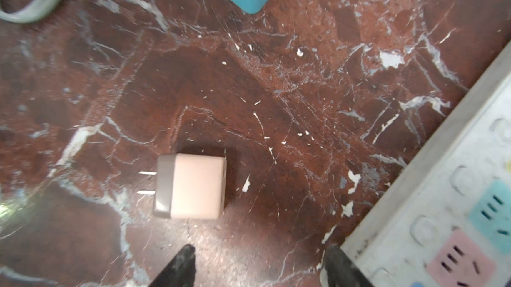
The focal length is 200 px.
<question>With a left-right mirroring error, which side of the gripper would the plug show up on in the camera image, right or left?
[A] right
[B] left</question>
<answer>A</answer>
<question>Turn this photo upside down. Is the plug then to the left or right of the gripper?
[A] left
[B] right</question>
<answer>B</answer>
